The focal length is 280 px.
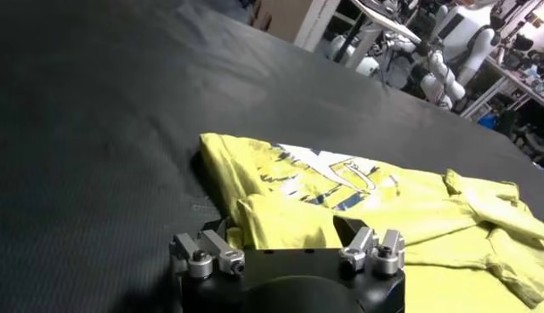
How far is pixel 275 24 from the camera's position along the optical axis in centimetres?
144.6

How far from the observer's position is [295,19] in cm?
125.1

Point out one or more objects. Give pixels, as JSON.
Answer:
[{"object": "shirt", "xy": [382, 196]}]
